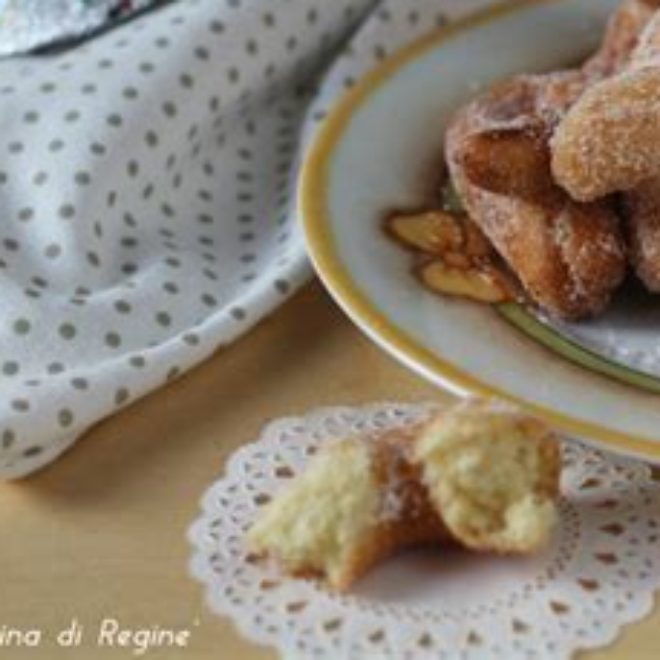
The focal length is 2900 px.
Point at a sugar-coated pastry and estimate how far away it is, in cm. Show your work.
Location: (416, 494)
Edge pixels: (249, 537), (560, 459)
Size in pixels = √((560 - 249)² + (537 - 459)²) = 321 px
Physical size ≈ 7.0 cm
Depth = focal length · physical size / size in pixels = 2900 · 7.0 / 321 = 63.2 cm
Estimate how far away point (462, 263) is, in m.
0.728
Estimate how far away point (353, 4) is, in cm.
87.0
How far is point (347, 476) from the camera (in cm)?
63.5
